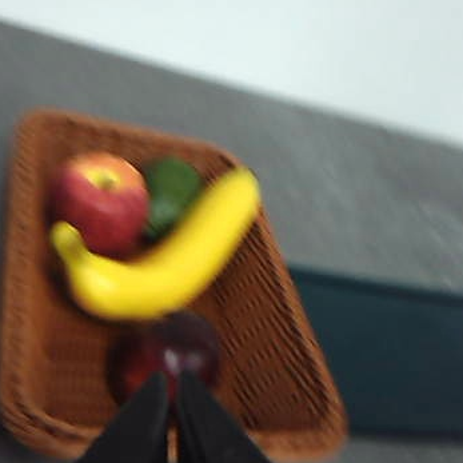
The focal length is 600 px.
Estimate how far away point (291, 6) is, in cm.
72.2
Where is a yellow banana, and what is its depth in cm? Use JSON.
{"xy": [152, 286], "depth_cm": 38.4}
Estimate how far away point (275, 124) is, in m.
0.74
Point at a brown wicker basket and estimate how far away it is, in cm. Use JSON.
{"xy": [54, 399], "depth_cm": 34.8}
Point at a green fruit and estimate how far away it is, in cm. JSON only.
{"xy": [172, 182], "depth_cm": 45.2}
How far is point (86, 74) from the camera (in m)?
0.66
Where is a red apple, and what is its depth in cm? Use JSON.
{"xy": [99, 192], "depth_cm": 39.3}
